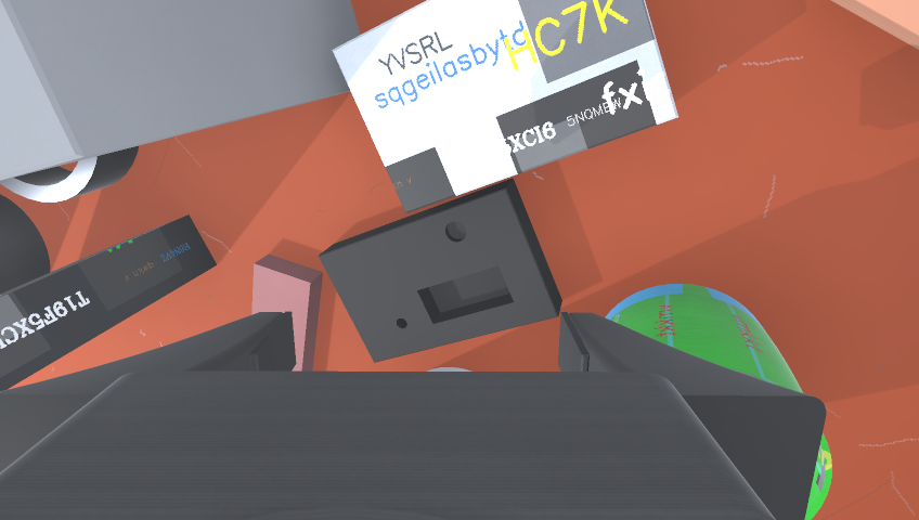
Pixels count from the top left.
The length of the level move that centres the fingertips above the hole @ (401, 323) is 5.1 cm.
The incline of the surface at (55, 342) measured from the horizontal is 90°.
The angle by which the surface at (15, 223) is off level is 85°.
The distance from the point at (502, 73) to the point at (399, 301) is 11.1 cm.
